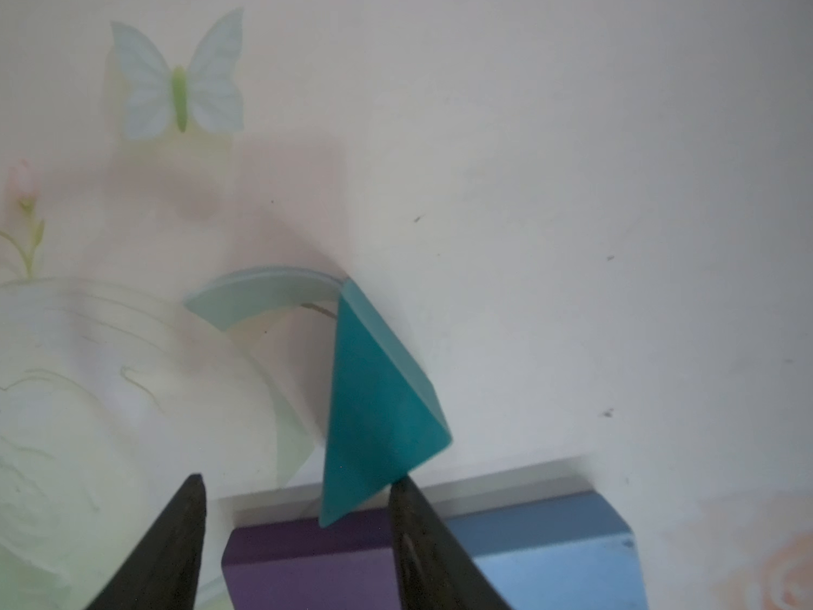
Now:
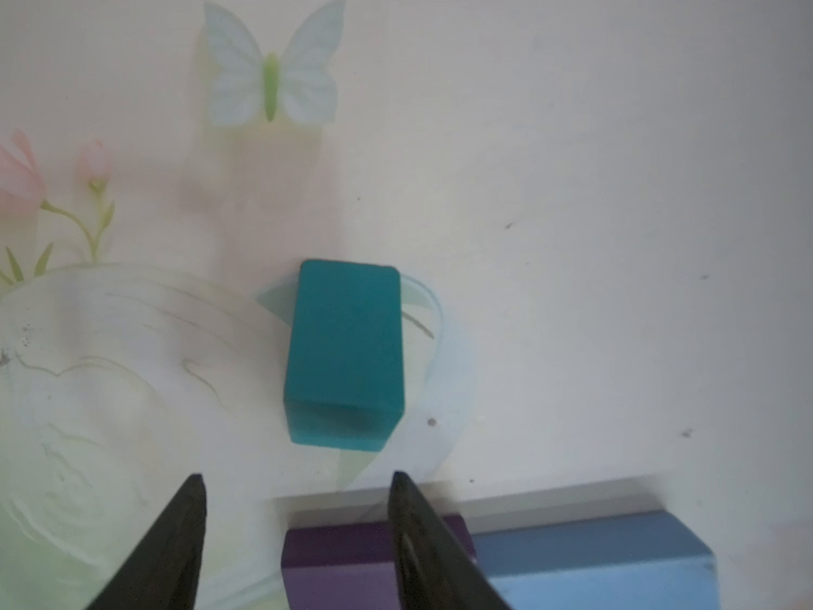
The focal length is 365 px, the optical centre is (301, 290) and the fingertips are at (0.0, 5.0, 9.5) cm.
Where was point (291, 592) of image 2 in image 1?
[233, 590]
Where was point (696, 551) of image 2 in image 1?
[617, 530]
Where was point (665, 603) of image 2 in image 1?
[590, 582]
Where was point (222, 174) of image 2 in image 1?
[141, 186]
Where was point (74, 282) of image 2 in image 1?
[13, 299]
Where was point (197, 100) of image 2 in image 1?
[112, 116]
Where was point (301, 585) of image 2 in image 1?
[243, 581]
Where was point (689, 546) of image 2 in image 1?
[612, 525]
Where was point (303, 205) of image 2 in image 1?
[221, 211]
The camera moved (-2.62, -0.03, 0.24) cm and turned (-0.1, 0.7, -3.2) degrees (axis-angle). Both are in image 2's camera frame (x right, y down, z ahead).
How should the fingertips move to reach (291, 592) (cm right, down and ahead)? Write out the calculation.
Same point in image 1: (233, 590)
Lens distortion: small
With the camera's turn undone = (233, 590) rotated by (0.1, -0.7, 3.2) degrees = (212, 585)
Shift in x = 212 - 291 = -79 px
Pixels from centre = 212 - 301 = -89 px
Depth = (focal length × move right - pixels from centre × move ahead) / shift = (365 × (-2.62) - (-89) × 0.24) / (-79) = (-956.3 - (-21.36)) / (-79) = -934.94 / (-79) = 11.8 cm
Right of the camera ≈ -0.3 cm
Down from the camera ≈ 9.2 cm
From the fingertips = (right, down, depth) - fingertips = (-0.3, 9.2, 11.8) - (0.0, 5.0, 9.5) = (-0.3, 4.2, 2.3) cm
Would closing now pinch that exact spot? no
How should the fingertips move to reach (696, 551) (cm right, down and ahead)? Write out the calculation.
Same point in image 1: (617, 530)
Lens distortion: small
With the camera's turn undone = (617, 530) rotated by (0.1, -0.7, 3.2) degrees = (595, 544)
Shift in x = 595 - 696 = -101 px
Pixels from centre = 595 - 301 = 294 px
Depth = (focal length × move right - pixels from centre × move ahead) / shift = (365 × (-2.62) - 294 × 0.24) / (-101) = (-956.3 - 70.56) / (-101) = -1026.86 / (-101) = 10.2 cm
Right of the camera ≈ 11.1 cm
Down from the camera ≈ 6.9 cm
From the fingertips = (right, down, depth) - fingertips = (11.1, 6.9, 10.2) - (0.0, 5.0, 9.5) = (11.1, 1.9, 0.7) cm
Would closing now pinch that exact spot? no
